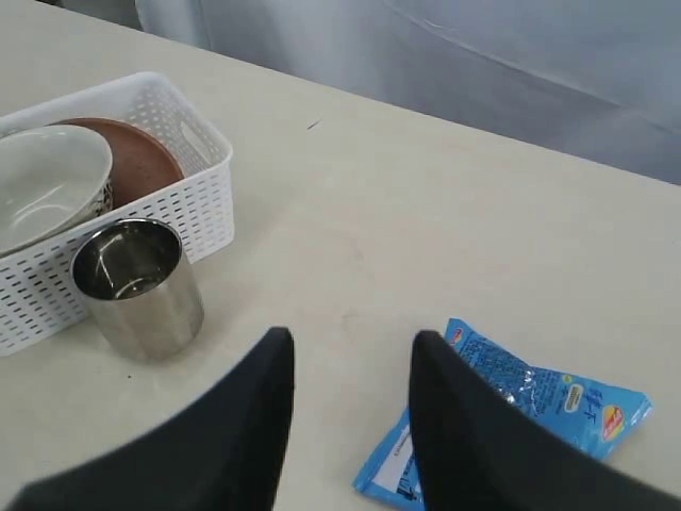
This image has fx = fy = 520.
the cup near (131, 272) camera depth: 349 millimetres
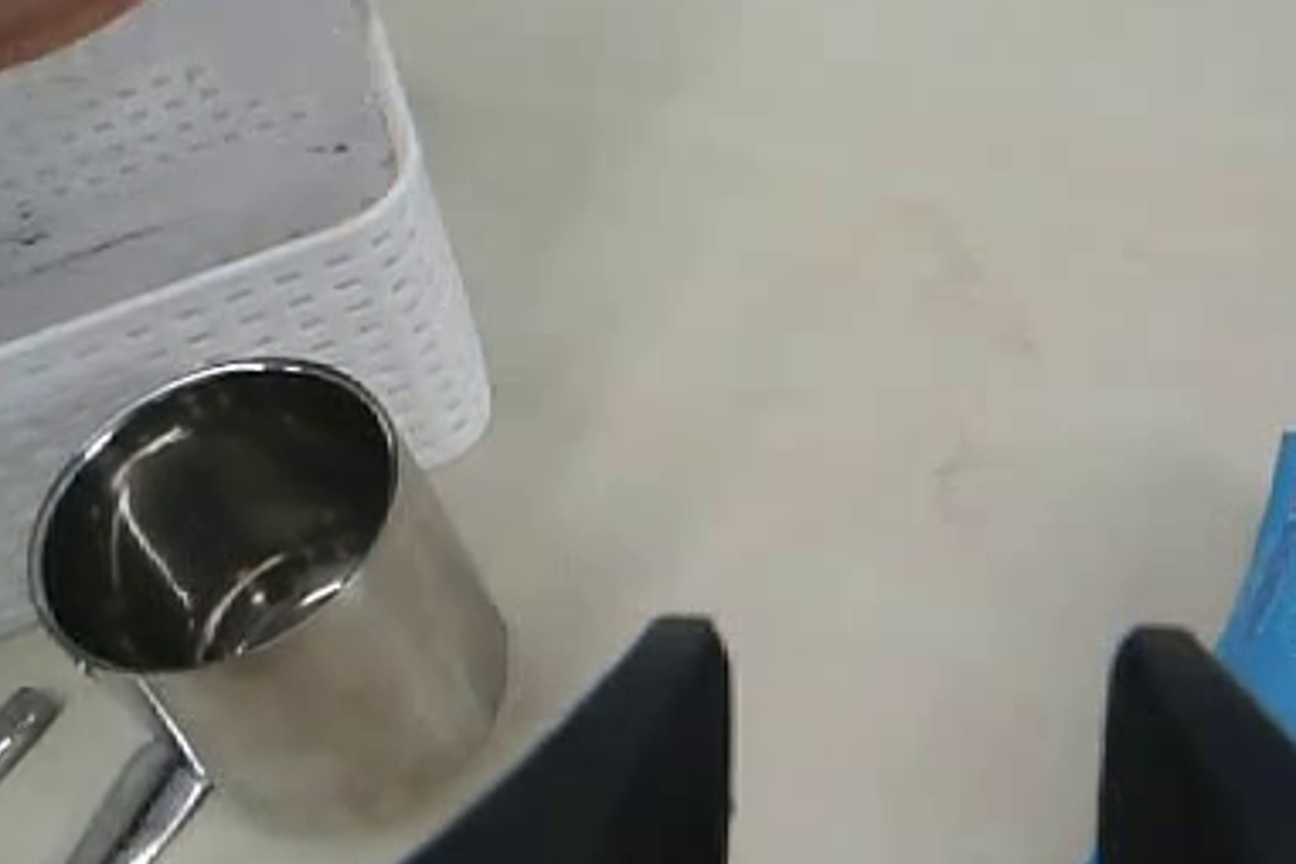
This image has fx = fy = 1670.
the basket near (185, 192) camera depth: 459 millimetres
